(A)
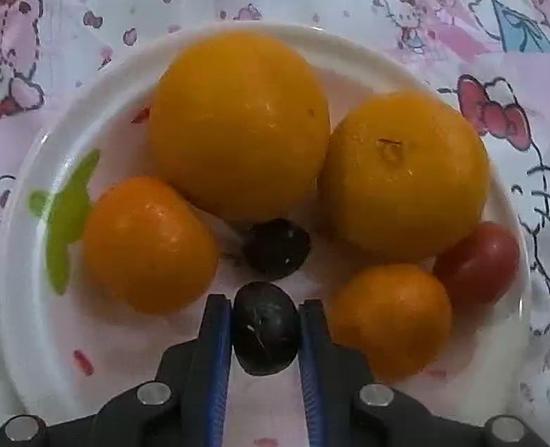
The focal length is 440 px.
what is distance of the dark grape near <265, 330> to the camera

113 millimetres

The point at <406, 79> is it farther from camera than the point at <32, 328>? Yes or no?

yes

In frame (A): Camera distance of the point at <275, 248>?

150 millimetres

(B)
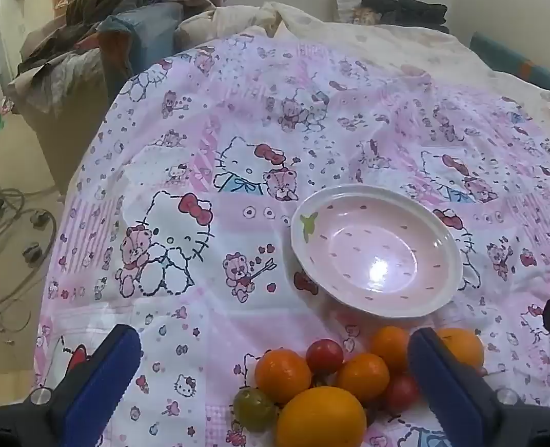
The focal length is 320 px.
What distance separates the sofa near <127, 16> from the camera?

402 millimetres

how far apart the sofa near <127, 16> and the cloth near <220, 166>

320 millimetres

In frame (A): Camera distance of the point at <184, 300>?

132 millimetres

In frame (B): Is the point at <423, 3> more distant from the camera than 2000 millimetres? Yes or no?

no

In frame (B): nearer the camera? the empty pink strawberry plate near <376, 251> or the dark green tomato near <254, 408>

the dark green tomato

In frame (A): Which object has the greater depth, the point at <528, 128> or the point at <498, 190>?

the point at <528, 128>

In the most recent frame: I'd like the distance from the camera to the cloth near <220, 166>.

408 millimetres

